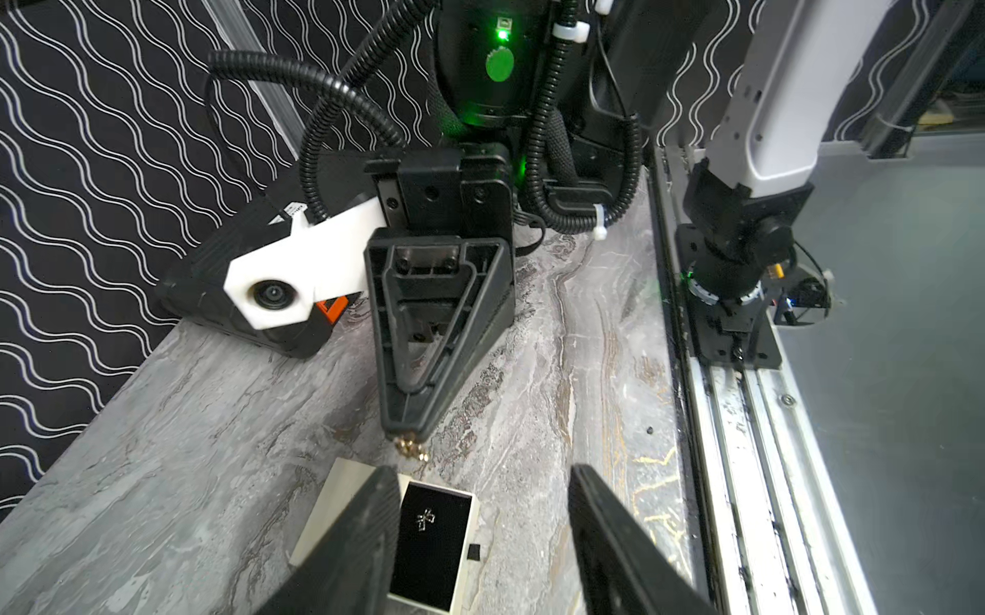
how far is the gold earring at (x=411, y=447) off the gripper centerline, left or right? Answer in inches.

1.0 in to the left

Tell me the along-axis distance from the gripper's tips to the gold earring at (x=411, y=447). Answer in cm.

Approx. 1.7 cm

